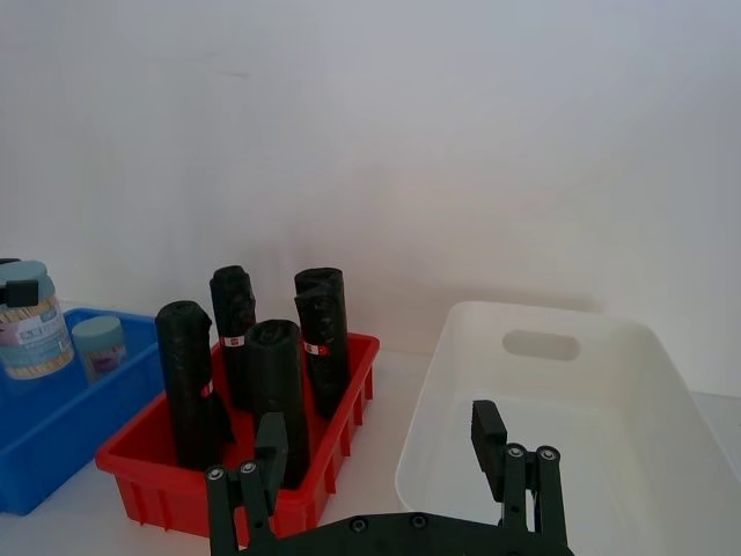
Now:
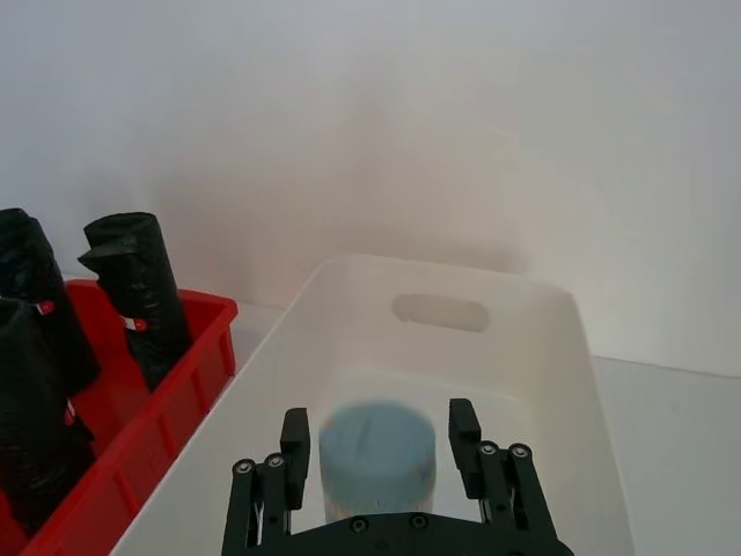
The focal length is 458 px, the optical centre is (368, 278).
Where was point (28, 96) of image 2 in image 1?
[211, 187]
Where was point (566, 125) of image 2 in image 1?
[632, 204]
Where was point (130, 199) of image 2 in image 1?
[276, 263]
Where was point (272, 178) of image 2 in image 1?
[398, 246]
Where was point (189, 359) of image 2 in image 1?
[358, 377]
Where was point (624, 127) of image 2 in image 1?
[677, 205]
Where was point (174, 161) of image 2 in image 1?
[318, 233]
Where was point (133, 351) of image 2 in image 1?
[312, 371]
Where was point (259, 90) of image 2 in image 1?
[395, 181]
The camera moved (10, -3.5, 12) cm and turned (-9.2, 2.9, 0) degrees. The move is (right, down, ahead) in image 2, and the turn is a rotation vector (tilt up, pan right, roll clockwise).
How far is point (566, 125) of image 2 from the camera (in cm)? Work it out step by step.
Same point in image 1: (632, 204)
Lens distortion: small
Corrected for the turn = (632, 204) rotated by (9.2, -2.9, 0) degrees = (612, 129)
Shift in x = 612 - 566 = 46 px
Pixels from centre = 612 - 368 = 244 px
Depth = (focal length * move right - pixels from centre * move ahead) / shift = (458 * 10 - 244 * 12) / 46 = (4580 - 2928) / 46 = 1652 / 46 = 35.9 cm
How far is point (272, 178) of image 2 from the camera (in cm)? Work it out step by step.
Same point in image 1: (398, 246)
Lens distortion: small
Corrected for the turn = (398, 246) rotated by (9.2, -2.9, 0) degrees = (375, 171)
Shift in x = 375 - 272 = 103 px
Pixels from centre = 375 - 368 = 7 px
Depth = (focal length * move right - pixels from centre * move ahead) / shift = (458 * 10 - 7 * 12) / 103 = (4580 - 84) / 103 = 4496 / 103 = 43.7 cm
